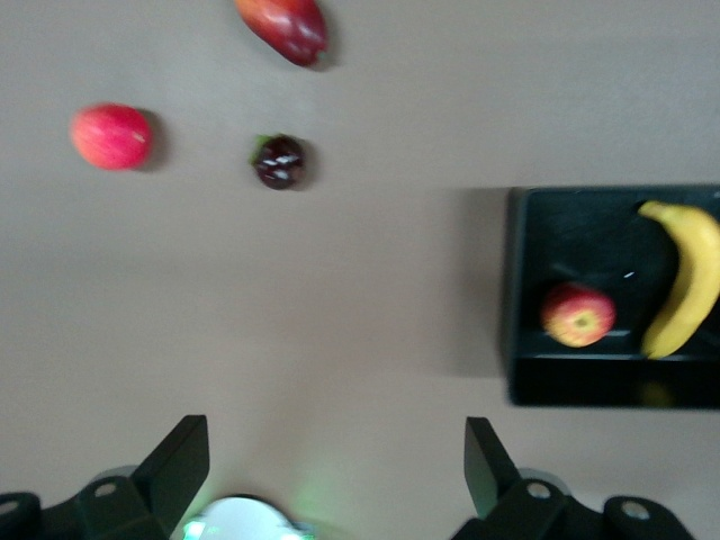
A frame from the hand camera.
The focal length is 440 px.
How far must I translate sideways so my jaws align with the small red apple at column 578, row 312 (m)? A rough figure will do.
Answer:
right by 0.24 m
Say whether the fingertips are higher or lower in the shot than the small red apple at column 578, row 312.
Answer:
lower
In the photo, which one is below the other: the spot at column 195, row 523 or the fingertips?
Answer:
the spot at column 195, row 523
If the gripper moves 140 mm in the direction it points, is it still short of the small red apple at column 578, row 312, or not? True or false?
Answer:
true
